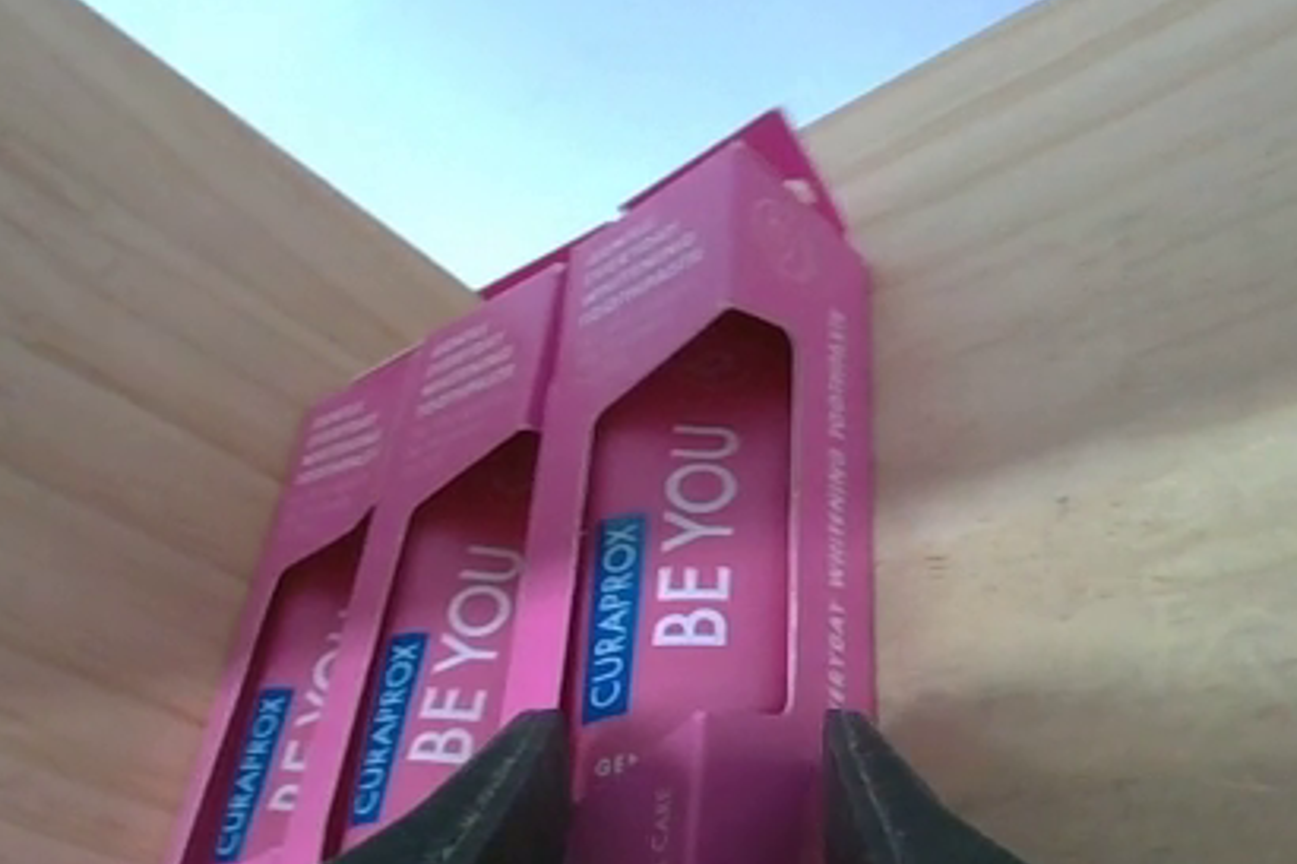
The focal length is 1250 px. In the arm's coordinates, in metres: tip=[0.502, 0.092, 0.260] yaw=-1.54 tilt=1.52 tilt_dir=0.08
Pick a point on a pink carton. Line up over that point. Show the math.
Pink carton: pixel (703, 555)
Spot straight below the gripper: (691, 740)
Gap right in the picture ≈ 0.000 m
Gap up in the picture ≈ 0.029 m
Picture right, in the arm's axes = (cos(yaw), sin(yaw)) = (cos(-1.54), sin(-1.54)) = (0.031, -1.000)
Picture up, in the arm's axes = (-sin(yaw), cos(yaw)) = (1.000, 0.031)
Move = gap right · picture right + gap up · picture up = 0.000 · (0.031, -1.000) + 0.029 · (1.000, 0.031) = (0.029, 0.001) m
Target = tip + move = (0.502, 0.092) + (0.029, 0.001) = (0.531, 0.093) m
Length of the move = √(0.029² + 0.001²) = 0.029 m
Lined up before the move (within 0.02 m)? 0.029 ≥ 0.02, so no
